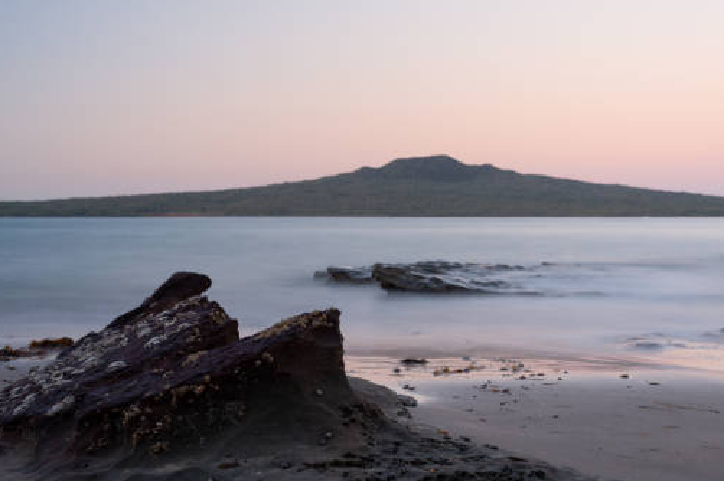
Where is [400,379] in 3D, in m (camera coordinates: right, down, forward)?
(0.48, 1.73, 8.45)

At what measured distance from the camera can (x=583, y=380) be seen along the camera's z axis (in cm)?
812

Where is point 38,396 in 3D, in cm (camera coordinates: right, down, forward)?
(-277, 134, 591)

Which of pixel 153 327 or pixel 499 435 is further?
pixel 153 327

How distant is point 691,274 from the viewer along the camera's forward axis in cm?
2884

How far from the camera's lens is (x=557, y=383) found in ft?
25.9

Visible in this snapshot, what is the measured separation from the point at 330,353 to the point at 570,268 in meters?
26.9

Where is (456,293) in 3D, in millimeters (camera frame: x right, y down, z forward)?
(2746, 1531, 19674)

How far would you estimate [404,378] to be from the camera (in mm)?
8556

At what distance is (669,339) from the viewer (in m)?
12.6

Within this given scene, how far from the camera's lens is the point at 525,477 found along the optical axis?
13.3ft

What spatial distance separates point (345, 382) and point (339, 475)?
116 cm

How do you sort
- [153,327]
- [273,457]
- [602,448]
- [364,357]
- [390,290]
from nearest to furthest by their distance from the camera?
[273,457]
[602,448]
[153,327]
[364,357]
[390,290]

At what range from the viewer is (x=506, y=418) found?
6110 mm

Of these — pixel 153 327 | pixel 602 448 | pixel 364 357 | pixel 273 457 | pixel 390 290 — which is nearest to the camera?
pixel 273 457

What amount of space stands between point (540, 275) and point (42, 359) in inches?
754

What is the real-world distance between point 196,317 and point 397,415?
6.69 ft

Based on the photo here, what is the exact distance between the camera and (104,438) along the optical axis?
15.7 ft

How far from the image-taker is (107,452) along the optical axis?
470cm

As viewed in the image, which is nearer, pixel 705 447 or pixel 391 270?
pixel 705 447

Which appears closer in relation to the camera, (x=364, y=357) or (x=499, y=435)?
(x=499, y=435)

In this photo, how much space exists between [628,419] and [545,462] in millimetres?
2046

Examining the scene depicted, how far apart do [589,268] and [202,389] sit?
2853 centimetres
